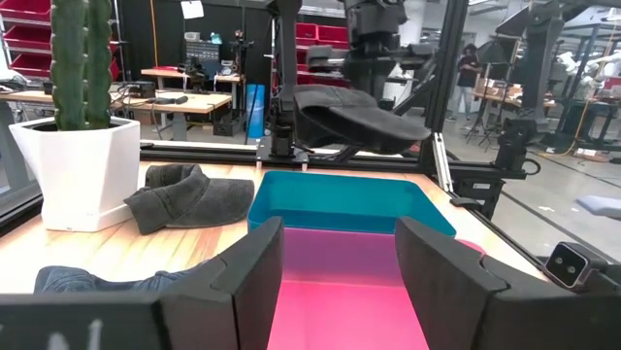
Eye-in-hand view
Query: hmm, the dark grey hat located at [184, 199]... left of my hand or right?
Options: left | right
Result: left
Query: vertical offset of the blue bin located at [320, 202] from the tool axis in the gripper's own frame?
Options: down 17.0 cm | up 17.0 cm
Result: down 17.0 cm
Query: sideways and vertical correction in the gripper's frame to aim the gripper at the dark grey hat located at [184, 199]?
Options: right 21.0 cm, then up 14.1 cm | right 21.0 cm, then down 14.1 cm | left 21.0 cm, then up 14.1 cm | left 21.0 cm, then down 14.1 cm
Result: left 21.0 cm, then down 14.1 cm
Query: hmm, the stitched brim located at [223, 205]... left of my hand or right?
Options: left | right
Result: left
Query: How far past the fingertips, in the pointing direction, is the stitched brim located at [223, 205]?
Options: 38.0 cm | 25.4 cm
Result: 38.0 cm
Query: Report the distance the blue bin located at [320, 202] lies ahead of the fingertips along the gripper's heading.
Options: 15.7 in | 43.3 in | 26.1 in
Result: 15.7 in
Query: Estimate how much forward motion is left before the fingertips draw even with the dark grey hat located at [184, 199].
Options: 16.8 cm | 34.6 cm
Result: 34.6 cm
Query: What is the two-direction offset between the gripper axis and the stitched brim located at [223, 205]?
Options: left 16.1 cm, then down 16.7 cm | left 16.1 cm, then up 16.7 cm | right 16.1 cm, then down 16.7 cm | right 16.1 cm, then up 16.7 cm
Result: left 16.1 cm, then down 16.7 cm
